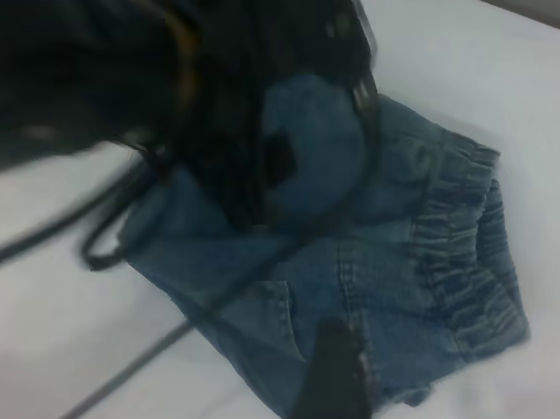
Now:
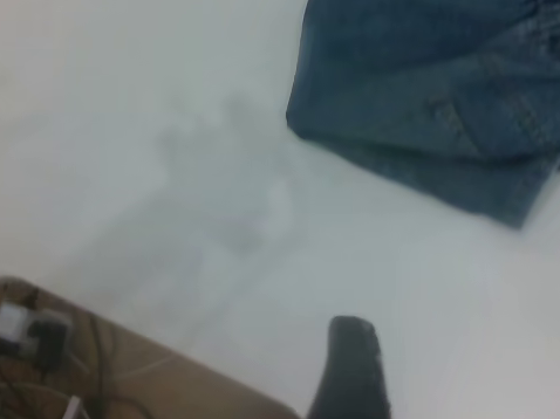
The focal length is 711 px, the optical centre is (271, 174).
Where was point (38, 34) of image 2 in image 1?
out of view
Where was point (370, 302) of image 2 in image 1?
out of view
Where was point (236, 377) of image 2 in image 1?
out of view
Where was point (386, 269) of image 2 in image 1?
out of view
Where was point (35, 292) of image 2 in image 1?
out of view
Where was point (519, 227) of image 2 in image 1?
out of view
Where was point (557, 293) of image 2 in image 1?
out of view
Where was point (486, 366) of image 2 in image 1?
out of view
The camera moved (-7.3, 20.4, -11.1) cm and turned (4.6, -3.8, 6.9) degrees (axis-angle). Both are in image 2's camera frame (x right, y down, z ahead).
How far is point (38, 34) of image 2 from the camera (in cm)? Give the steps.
Same point in image 1: out of view, so can't triangulate
Estimated depth ≈ 84.6 cm
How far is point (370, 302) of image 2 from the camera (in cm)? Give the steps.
Same point in image 1: out of view, so can't triangulate
Estimated depth ≈ 60.5 cm
